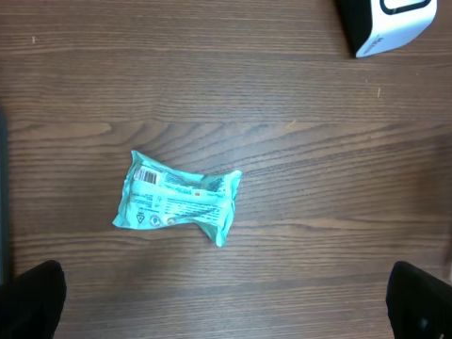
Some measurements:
(1) How far left or right of the fingertips is the teal packet in mm?
Solution: Left: 54 mm.
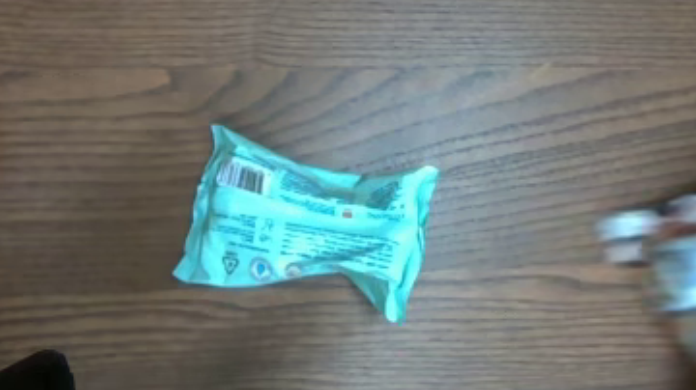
(2) How far left or right of the fingertips is the teal packet in mm?
Solution: Left: 54 mm.
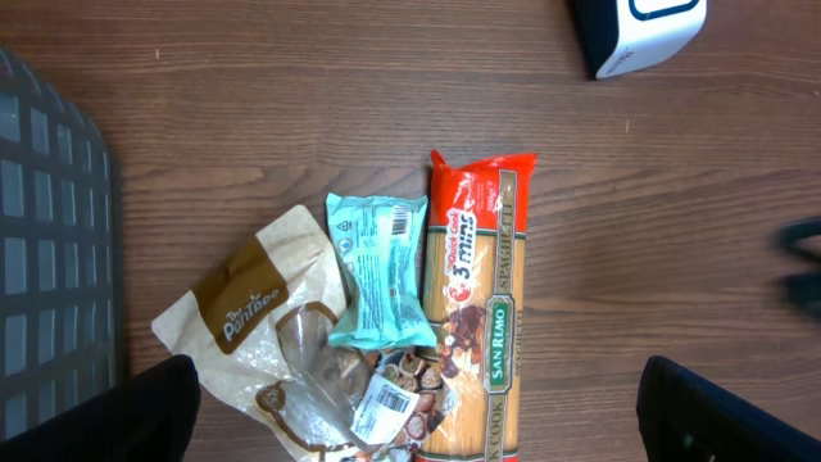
(3) How far left or right of the fingertips is the beige pouch in mm?
Solution: Left: 121 mm.
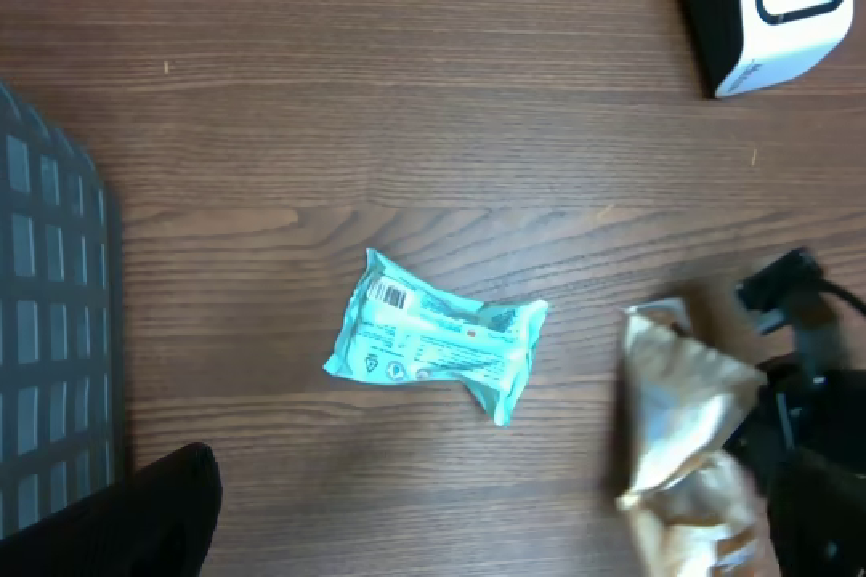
(4) How far left or right of the fingertips is the teal packet in mm?
Solution: Left: 40 mm.
